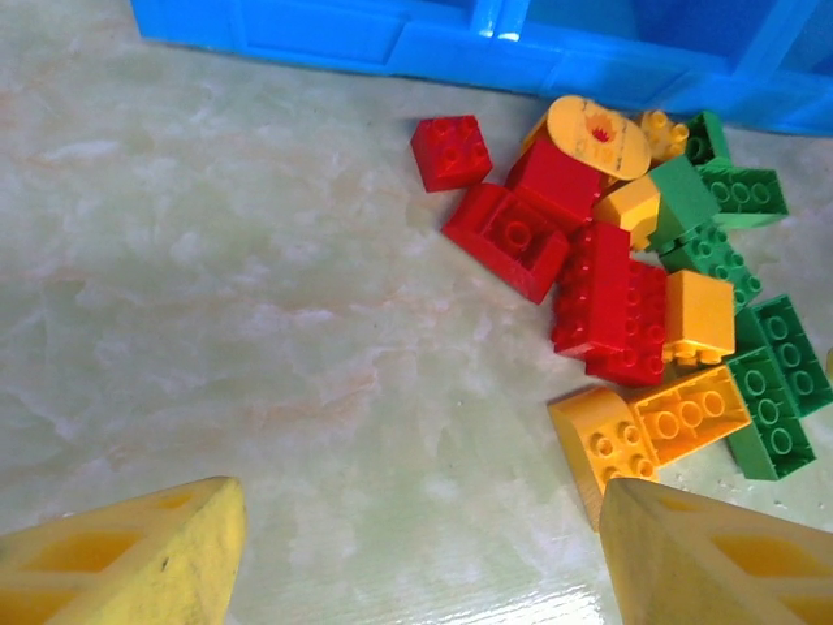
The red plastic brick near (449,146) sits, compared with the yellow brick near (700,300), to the left in the photo.
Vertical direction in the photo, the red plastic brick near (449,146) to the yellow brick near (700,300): down.
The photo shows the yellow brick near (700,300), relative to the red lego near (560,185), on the right.
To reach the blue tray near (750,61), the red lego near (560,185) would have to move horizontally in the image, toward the right.
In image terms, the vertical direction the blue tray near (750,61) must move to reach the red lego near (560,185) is down.
